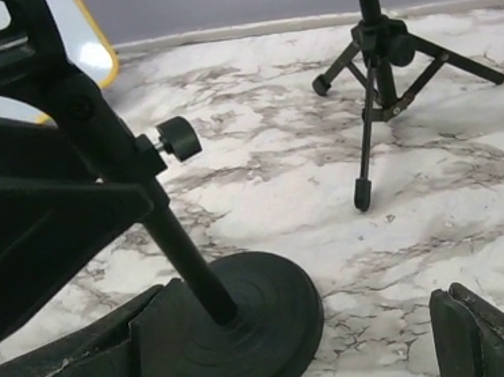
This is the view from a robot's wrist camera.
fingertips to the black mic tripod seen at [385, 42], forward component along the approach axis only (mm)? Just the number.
261

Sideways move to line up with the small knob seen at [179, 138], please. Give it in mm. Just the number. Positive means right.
-63

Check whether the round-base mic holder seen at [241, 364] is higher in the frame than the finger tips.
no

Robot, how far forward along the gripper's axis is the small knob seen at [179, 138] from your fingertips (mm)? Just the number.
107

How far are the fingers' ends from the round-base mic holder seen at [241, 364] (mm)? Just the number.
172

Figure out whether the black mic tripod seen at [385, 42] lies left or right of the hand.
right

